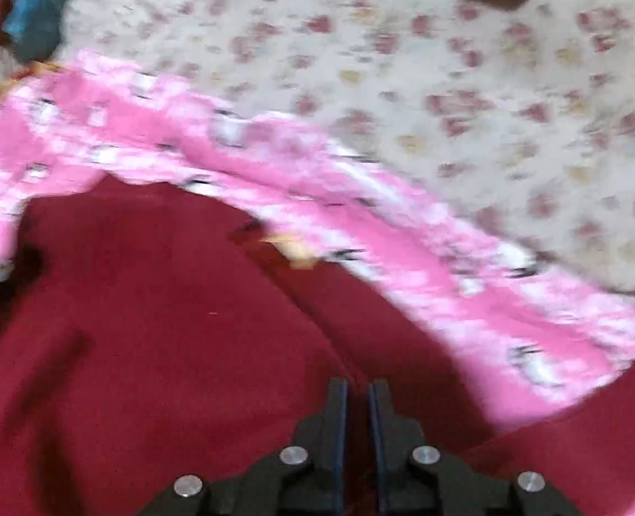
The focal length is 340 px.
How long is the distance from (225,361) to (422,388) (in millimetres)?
121

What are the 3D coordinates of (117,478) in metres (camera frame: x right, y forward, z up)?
(-0.108, 0.126, -0.108)

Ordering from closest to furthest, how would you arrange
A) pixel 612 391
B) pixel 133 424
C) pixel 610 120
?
1. pixel 133 424
2. pixel 612 391
3. pixel 610 120

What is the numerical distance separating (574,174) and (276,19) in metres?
0.382

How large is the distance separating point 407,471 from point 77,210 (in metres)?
0.311

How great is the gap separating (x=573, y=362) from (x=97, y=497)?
15.20 inches

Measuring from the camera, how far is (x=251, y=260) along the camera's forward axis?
0.884 feet

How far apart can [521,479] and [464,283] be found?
0.263m

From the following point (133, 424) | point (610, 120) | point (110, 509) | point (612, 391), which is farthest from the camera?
point (610, 120)

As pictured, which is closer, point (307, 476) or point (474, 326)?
point (307, 476)

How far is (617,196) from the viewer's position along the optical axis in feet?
0.828

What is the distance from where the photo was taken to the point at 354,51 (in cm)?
33.0

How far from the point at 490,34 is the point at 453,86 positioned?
83 millimetres

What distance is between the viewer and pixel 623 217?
0.249 meters

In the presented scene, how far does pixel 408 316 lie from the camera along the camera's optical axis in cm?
25.0

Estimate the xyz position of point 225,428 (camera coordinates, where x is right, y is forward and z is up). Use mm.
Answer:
(-49, 152, -84)

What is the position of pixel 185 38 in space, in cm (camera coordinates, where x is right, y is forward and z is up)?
(-20.3, 40.7, 33.3)

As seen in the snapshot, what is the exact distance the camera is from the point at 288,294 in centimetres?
25.4

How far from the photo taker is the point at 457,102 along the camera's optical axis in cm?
30.5

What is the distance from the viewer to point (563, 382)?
23.1 cm

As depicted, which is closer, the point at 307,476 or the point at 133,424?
the point at 307,476

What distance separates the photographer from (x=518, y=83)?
0.287m

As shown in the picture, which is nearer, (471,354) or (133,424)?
(133,424)
